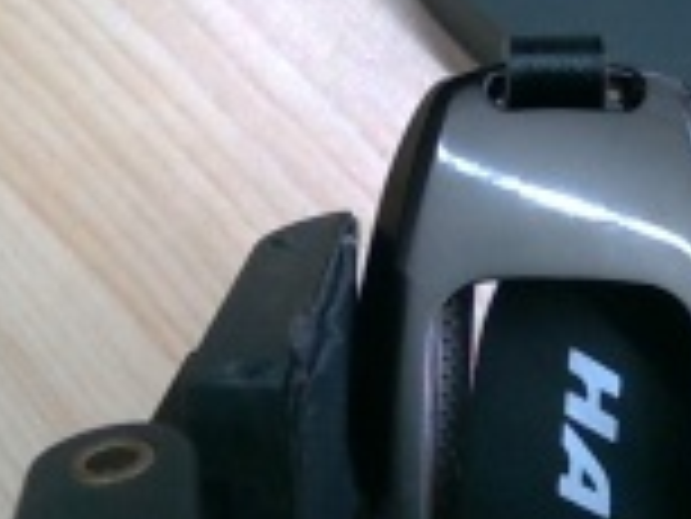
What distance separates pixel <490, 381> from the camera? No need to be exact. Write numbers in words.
Nine centimetres.
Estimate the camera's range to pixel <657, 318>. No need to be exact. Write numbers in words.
Eight centimetres.
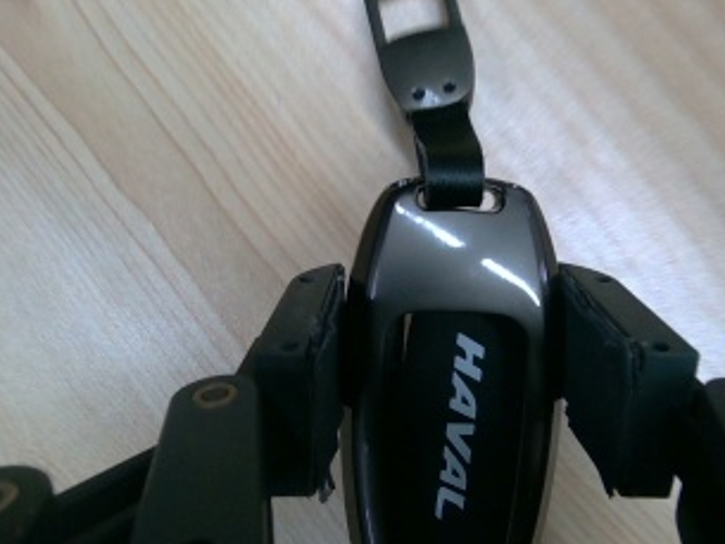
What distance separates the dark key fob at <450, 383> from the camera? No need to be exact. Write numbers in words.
Eight centimetres.
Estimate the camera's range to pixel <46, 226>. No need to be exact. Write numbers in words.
Fourteen centimetres.
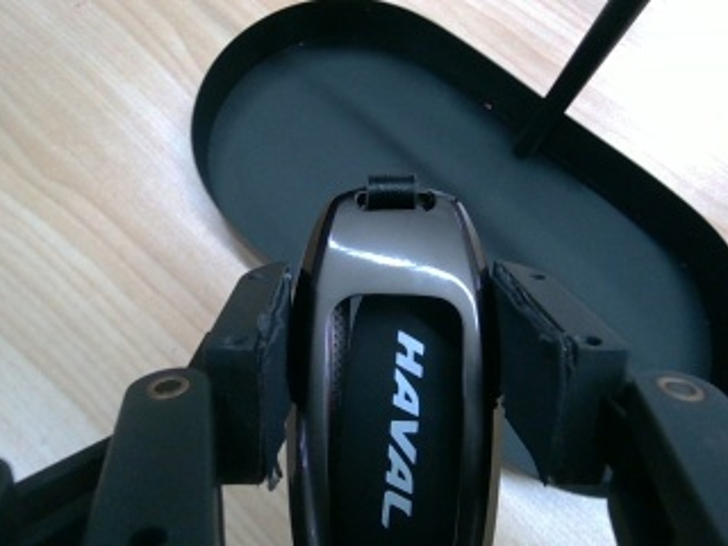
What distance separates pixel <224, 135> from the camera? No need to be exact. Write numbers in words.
Twenty-seven centimetres.
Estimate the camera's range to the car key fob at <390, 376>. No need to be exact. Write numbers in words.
Nine centimetres.
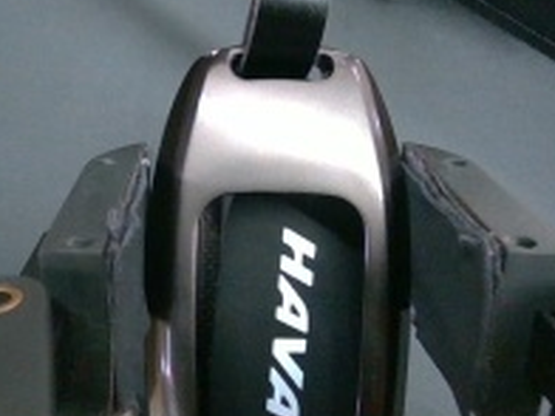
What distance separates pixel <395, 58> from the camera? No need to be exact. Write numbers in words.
Sixteen centimetres.
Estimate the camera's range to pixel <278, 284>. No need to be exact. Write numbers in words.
Nine centimetres.
